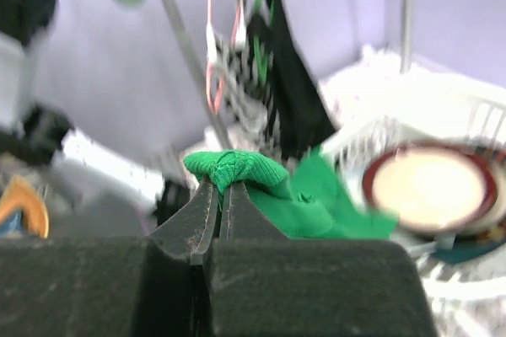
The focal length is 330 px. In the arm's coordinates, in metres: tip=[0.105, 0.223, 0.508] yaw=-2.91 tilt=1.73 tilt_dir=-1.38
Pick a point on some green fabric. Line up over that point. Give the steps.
Green fabric: at (240, 169)
Spot straight below the gripper: (224, 180)
Gap right in the picture ~ 0.012 m
Gap up in the picture ~ -0.014 m, after correcting for the viewing angle (in raw pixels, the point is above the landing spot)
Picture right, in the arm's axes = (cos(yaw), sin(yaw)) = (cos(-2.91), sin(-2.91)) = (-0.973, -0.230)
Picture up, in the arm's axes = (-sin(yaw), cos(yaw)) = (0.230, -0.973)
Move = gap right * picture right + gap up * picture up = 0.012 * (-0.973, -0.230) + (-0.014) * (0.230, -0.973) = (-0.015, 0.011) m
Target = tip + move = (0.105, 0.223) + (-0.015, 0.011) = (0.090, 0.234) m
Distance to move = sqrt((-0.015)**2 + 0.011**2) = 0.019 m
Lined up already (within 0.02 m)? 0.019 < 0.02, so yes
